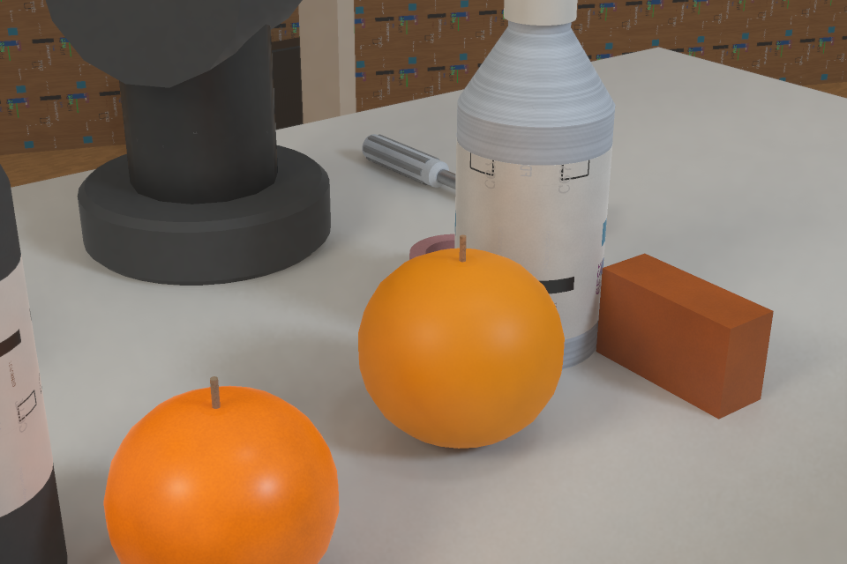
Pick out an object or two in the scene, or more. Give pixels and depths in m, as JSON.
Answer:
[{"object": "screwdriver", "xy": [408, 161], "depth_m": 0.741}]

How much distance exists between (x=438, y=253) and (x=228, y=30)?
0.544ft

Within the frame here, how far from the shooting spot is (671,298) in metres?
0.503

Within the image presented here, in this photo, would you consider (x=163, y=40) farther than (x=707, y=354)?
Yes

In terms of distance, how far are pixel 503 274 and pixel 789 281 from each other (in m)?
0.229

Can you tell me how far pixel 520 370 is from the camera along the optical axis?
0.440 metres

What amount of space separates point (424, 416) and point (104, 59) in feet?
0.837

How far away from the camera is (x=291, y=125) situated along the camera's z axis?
3.194 m

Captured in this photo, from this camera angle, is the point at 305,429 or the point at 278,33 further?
the point at 278,33

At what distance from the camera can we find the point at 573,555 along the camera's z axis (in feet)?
1.363

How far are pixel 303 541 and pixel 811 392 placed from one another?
0.840ft

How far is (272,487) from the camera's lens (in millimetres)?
357

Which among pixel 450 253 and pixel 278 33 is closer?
pixel 450 253

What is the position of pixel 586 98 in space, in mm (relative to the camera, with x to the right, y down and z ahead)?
(67, -75, 489)

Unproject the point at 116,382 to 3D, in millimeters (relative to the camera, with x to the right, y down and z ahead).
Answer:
(-134, 44, 522)

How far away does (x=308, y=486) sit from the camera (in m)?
0.366

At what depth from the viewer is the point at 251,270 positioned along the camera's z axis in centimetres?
61.1

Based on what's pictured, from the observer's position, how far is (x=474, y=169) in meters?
0.503
